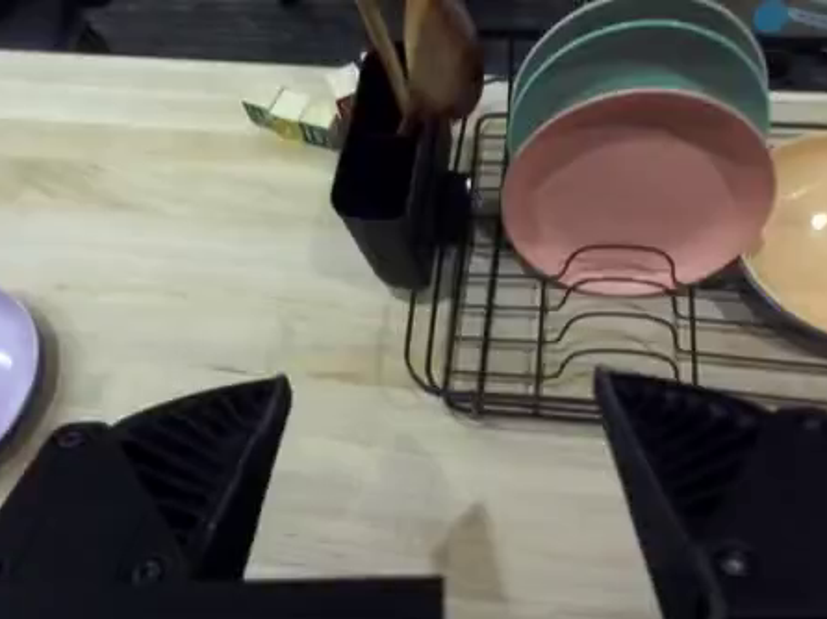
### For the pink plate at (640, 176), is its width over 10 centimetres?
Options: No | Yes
Yes

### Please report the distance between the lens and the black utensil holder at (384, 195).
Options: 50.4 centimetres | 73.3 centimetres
50.4 centimetres

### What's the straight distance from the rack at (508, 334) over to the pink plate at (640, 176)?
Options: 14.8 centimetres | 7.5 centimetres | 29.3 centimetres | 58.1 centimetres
14.8 centimetres

